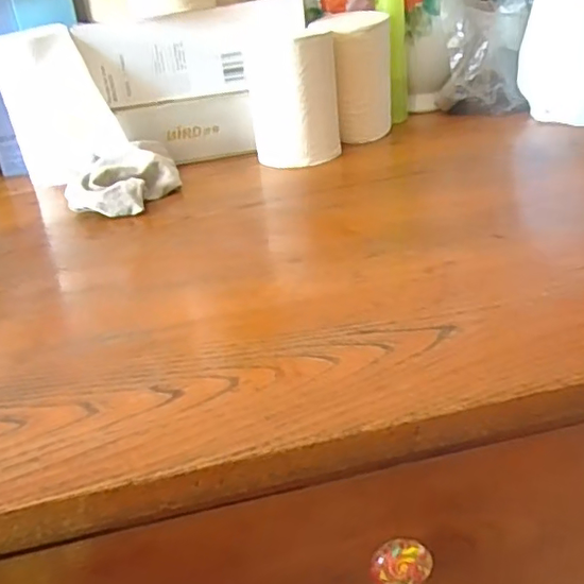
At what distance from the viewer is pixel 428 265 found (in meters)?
0.399

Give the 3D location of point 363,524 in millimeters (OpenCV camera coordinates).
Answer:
(38, 124, 321)

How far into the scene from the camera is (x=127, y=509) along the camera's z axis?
258mm

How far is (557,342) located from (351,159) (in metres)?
0.419

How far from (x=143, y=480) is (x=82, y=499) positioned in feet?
0.085

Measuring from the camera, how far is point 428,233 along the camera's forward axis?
0.457 m

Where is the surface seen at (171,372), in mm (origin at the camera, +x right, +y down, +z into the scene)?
(-64, 43, 320)

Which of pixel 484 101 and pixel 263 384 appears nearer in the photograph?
pixel 263 384

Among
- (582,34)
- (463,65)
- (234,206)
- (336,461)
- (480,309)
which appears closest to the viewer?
(336,461)

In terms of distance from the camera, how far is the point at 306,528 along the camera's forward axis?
0.315 m

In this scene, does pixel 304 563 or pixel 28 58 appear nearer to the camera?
pixel 304 563

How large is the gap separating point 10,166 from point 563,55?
0.659 m

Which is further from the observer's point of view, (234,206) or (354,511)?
(234,206)

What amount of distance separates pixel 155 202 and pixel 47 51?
228 millimetres

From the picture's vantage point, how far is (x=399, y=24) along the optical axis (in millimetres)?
705

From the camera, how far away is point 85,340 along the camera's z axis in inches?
14.16

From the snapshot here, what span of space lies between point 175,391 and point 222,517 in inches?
2.61

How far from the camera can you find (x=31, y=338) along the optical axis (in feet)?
1.228

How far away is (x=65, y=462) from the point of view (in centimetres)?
26.6

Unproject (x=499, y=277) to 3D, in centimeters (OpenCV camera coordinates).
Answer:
(12.9, -0.9, 37.4)

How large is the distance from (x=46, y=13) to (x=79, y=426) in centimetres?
58.4

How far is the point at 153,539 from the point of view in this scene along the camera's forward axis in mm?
292

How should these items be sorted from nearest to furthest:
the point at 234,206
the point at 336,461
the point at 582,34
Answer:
the point at 336,461 → the point at 234,206 → the point at 582,34
